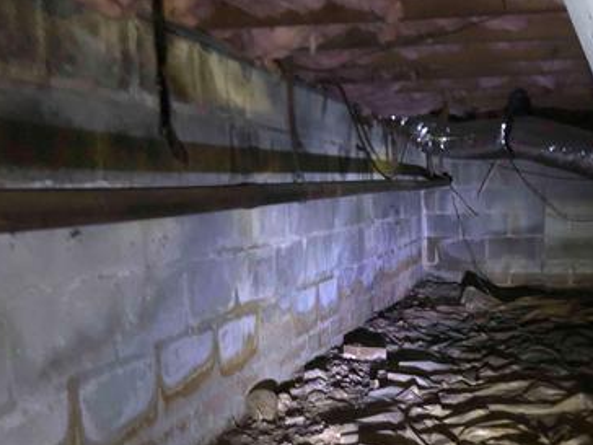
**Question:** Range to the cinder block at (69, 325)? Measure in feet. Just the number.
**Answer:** 6

